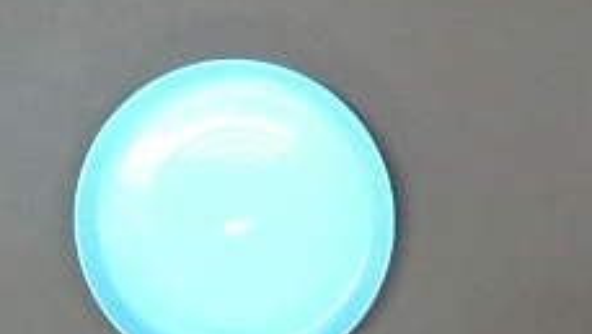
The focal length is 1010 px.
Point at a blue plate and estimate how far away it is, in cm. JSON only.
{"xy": [231, 198], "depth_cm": 59.1}
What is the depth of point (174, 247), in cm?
59.4
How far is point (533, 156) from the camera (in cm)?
59.5
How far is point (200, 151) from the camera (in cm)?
58.9
